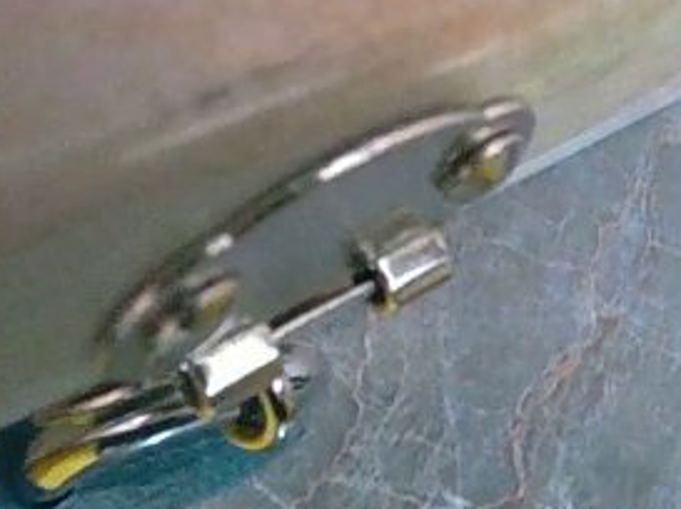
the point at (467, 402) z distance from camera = 12.9 cm.
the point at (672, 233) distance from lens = 15.1 cm.
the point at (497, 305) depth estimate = 13.5 cm.
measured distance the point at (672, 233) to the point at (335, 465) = 6.7 cm.
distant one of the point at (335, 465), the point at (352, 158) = The point at (335, 465).
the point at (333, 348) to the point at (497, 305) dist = 2.6 cm.
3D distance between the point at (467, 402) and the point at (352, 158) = 7.5 cm.
